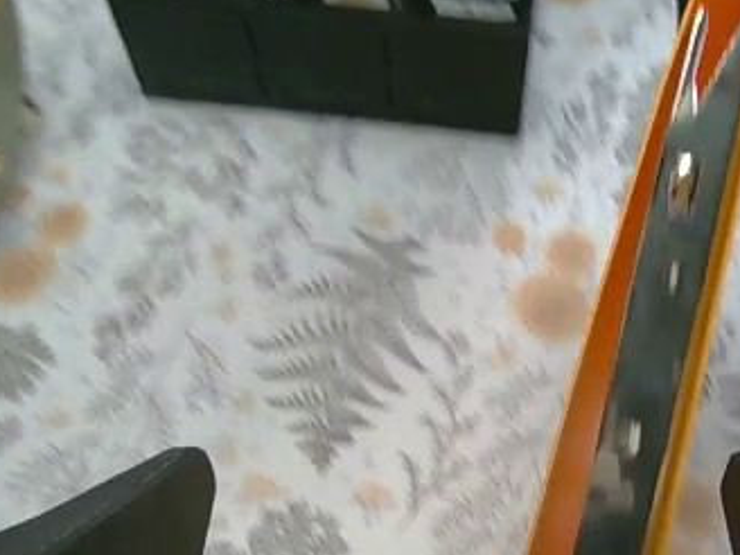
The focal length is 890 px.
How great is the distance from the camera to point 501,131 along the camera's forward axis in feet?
1.910

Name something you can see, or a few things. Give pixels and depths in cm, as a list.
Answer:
- folder [655,380]: 11.9 cm

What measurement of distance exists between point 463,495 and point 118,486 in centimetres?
34.8

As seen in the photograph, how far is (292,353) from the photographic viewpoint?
0.506m

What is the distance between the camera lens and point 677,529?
432 millimetres

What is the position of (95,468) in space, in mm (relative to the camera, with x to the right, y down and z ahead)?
(-143, 101, 477)

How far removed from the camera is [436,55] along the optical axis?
53.9 centimetres

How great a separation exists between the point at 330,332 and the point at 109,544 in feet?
1.312

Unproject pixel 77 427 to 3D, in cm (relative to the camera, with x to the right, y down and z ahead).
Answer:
(-15.6, 8.2, 49.0)

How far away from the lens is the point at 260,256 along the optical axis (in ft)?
1.787

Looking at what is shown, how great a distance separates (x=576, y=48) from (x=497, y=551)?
1.199ft

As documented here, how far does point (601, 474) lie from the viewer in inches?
4.86

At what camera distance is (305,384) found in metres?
0.494

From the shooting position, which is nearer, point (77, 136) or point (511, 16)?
point (77, 136)

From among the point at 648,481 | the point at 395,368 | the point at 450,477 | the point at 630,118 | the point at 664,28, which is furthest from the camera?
the point at 664,28

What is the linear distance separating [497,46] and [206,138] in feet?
0.653

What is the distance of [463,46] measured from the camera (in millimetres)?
528

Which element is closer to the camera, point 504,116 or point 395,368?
point 395,368
